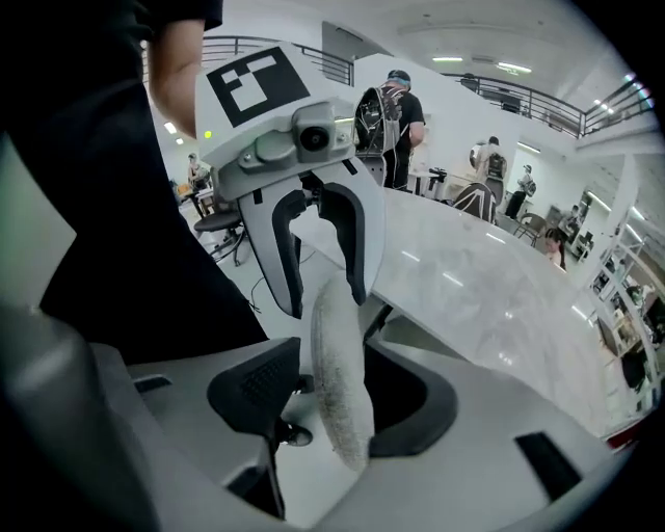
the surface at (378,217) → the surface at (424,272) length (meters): 0.208
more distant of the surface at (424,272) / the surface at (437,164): surface at (437,164)
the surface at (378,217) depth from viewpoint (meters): 0.127
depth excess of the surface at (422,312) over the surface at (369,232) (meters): 0.081
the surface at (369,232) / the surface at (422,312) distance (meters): 0.162
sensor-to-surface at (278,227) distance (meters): 0.124
